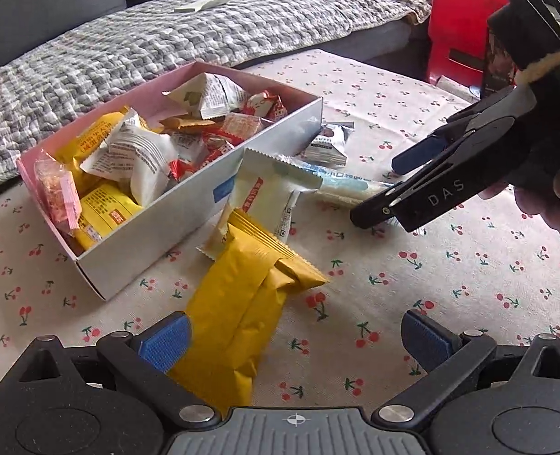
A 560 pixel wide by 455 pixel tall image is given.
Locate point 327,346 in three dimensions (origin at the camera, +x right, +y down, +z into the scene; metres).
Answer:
(0.027, 0.070, 0.189)

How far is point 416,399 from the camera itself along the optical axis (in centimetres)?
6.3

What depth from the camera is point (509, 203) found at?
0.872 feet

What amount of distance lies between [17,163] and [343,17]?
627 mm

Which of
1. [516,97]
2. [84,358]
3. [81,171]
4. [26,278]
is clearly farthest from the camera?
[81,171]

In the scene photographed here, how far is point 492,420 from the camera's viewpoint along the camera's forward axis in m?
0.049

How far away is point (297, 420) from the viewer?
5.9 centimetres

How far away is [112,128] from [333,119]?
9.16 inches

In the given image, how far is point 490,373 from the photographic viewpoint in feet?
0.254

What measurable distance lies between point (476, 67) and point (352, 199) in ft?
2.009

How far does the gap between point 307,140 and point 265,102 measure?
0.055 m

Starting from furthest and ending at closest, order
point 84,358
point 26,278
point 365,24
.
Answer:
point 365,24 → point 26,278 → point 84,358

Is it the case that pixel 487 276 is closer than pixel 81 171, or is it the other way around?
pixel 487 276

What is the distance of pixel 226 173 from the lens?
24.7cm

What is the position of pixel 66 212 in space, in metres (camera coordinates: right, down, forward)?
(-0.156, -0.012, 0.213)

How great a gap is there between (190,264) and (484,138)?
0.204 m

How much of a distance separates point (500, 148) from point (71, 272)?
29.6 cm

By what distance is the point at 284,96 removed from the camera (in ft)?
1.065

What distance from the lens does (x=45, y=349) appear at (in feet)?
0.255

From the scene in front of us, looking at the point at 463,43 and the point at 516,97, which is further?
the point at 463,43

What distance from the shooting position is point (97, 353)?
0.278 feet

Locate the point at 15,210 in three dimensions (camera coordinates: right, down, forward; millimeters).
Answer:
(-279, -19, 279)

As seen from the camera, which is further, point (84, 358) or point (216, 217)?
point (216, 217)
